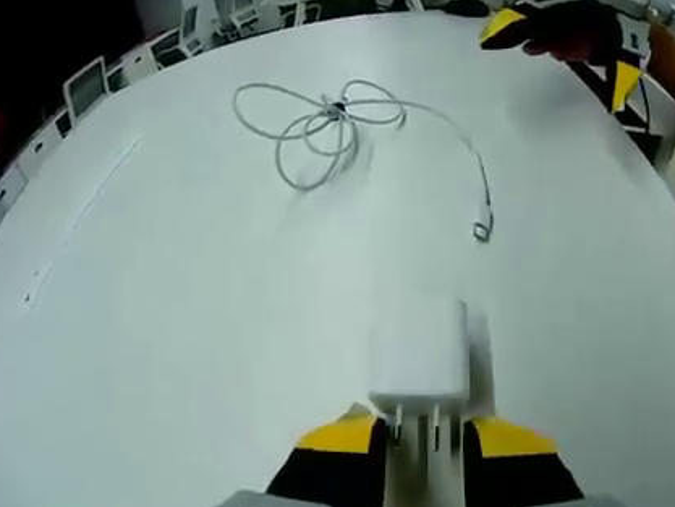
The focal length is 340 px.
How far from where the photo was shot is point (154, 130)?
42.3 centimetres

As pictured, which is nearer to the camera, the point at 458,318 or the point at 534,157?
the point at 458,318

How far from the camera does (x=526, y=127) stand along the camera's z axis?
9.09 inches

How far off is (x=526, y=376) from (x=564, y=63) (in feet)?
1.308

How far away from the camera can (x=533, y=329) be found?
0.134 m

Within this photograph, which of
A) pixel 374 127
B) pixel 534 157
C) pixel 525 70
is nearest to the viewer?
pixel 534 157

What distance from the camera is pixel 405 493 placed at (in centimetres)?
10.7

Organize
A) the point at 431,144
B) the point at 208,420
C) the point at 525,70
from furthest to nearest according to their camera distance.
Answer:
the point at 525,70 → the point at 431,144 → the point at 208,420

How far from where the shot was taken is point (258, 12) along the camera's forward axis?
3.290 metres

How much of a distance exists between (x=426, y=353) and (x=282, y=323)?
0.087 metres

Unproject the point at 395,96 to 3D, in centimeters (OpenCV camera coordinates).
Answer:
(5.0, -15.2, 30.3)

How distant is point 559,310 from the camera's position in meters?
0.135

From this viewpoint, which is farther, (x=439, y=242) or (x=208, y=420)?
(x=439, y=242)

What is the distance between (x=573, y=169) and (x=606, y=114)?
4.57 inches

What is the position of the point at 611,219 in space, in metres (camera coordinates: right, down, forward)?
(0.163, -0.022, 0.157)

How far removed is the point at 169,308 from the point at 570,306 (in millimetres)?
229

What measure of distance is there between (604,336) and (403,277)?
4.14 inches

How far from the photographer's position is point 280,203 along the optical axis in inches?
9.18

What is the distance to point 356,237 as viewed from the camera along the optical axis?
0.196 meters

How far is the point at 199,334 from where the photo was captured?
18.0 centimetres

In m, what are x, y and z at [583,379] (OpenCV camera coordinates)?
(0.103, 0.056, 0.112)

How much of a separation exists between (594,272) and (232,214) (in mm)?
234

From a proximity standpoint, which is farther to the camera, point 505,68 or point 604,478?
point 505,68
